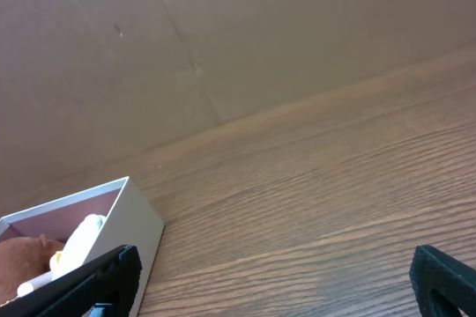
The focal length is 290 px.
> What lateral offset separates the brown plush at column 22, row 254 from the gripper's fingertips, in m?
0.291 to the left
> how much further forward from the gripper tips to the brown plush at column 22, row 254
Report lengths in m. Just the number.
0.178
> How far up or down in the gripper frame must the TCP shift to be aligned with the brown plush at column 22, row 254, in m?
0.169 down
